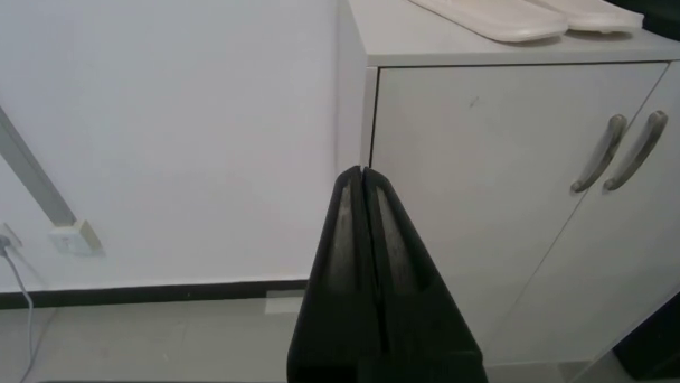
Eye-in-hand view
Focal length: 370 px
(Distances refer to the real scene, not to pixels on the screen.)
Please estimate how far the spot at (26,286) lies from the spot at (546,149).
93.0cm
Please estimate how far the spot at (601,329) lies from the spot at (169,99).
71.5cm
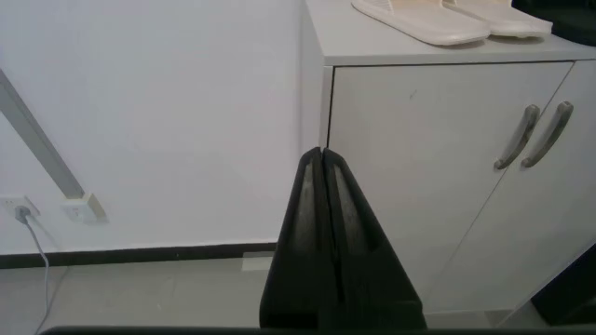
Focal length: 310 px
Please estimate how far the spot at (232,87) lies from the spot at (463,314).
69.5cm
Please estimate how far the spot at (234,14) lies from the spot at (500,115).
36.9cm
